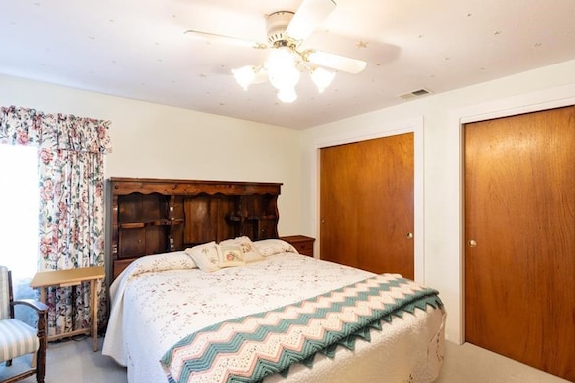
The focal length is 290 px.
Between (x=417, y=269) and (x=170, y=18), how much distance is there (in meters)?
3.12

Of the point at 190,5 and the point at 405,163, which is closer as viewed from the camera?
the point at 190,5

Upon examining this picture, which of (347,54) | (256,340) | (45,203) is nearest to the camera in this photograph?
(256,340)

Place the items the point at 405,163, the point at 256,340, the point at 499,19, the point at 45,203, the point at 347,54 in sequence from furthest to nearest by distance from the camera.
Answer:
the point at 405,163 → the point at 45,203 → the point at 347,54 → the point at 499,19 → the point at 256,340

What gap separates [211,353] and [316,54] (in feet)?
5.27

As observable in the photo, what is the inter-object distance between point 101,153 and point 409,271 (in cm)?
351

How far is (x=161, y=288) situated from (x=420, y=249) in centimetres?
254

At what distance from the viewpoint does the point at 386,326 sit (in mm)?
1725

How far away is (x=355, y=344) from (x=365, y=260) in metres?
2.26

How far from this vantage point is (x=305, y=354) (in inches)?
53.2

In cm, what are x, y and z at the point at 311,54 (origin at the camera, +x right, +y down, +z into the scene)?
(14, -78, 164)

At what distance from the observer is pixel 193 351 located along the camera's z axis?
132cm

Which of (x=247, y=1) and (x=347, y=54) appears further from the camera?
(x=347, y=54)

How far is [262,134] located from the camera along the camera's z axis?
4186mm

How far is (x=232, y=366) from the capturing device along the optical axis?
1.23 m

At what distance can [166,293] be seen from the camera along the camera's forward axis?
2136 millimetres

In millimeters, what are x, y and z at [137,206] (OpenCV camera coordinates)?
(-1656, 169, 3224)

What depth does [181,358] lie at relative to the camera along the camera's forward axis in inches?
51.4

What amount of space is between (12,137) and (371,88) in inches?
128

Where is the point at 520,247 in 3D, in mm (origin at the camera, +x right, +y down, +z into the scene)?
(2027, 485, 2501)

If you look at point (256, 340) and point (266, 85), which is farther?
point (266, 85)

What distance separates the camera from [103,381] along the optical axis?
2233 millimetres

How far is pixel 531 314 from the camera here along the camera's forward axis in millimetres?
2440
